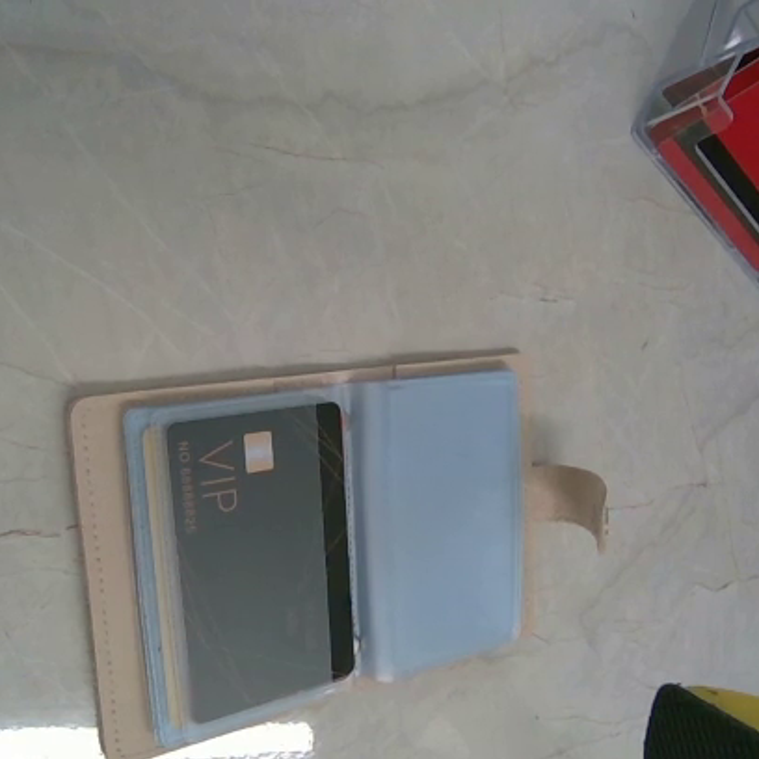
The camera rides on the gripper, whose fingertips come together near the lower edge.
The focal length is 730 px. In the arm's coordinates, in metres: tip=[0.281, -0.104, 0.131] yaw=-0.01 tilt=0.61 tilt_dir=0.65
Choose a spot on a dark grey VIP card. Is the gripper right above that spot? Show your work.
Dark grey VIP card: at (257, 559)
Where the gripper would land: (73, 547)
Gap right in the image ≈ 0.049 m
Gap up in the image ≈ -0.008 m
Image right, in the arm's axes = (cos(yaw), sin(yaw)) = (cos(-0.01), sin(-0.01)) = (1.000, -0.010)
Image up, in the arm's axes = (-sin(yaw), cos(yaw)) = (0.010, 1.000)
Move = gap right * image right + gap up * image up = 0.049 * (1.000, -0.010) + (-0.008) * (0.010, 1.000) = (0.049, -0.008) m
New position = tip + move = (0.281, -0.104) + (0.049, -0.008) = (0.330, -0.112) m
Length of the move = sqrt(0.049^2 + (-0.008)^2) = 0.050 m
Lined up (within 0.02 m)? 0.050 >= 0.02, so no
